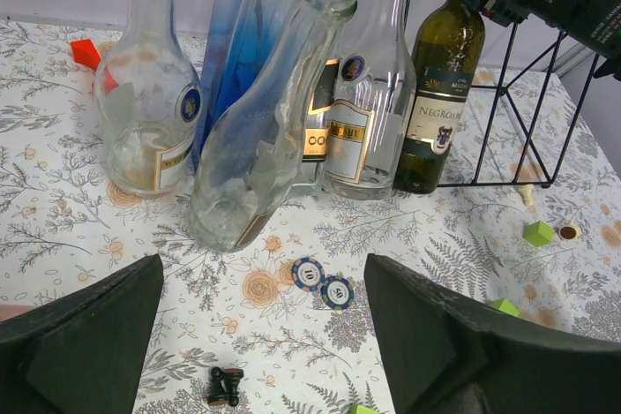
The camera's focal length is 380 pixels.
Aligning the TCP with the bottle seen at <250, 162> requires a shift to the left.
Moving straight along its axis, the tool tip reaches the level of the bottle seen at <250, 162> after 13 cm.
